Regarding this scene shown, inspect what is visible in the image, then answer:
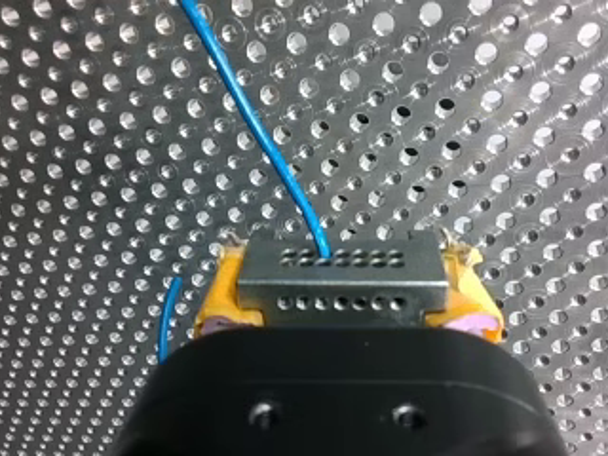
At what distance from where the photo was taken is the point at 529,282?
0.285m

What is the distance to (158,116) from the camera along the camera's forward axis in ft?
0.985

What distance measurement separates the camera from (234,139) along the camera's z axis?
0.960ft

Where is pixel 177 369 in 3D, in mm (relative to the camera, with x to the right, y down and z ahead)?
(-18, 20, 83)

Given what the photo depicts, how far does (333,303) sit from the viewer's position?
11.6cm

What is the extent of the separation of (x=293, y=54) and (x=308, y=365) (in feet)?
0.675

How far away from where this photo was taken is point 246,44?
0.267 m

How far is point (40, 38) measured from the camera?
11.68 inches

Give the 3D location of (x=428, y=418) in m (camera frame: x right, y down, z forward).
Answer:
(0.016, 0.024, 0.072)

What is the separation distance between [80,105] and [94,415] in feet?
0.815

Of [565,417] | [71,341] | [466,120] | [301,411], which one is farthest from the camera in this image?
[71,341]

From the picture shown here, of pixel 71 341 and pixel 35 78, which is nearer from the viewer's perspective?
pixel 35 78

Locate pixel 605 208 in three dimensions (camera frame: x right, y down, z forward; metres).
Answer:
(0.139, -0.009, 0.257)

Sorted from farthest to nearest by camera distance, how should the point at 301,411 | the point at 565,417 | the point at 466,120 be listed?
1. the point at 565,417
2. the point at 466,120
3. the point at 301,411

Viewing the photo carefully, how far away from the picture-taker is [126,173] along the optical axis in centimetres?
32.2

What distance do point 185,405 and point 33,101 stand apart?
0.285m

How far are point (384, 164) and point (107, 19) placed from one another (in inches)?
5.80

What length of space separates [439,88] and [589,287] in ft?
0.414

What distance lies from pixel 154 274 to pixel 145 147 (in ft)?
0.275

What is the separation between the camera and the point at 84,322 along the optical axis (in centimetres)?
39.2

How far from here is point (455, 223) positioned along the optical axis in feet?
0.921

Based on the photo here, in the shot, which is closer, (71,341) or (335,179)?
(335,179)

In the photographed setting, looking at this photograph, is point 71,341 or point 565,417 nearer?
point 565,417
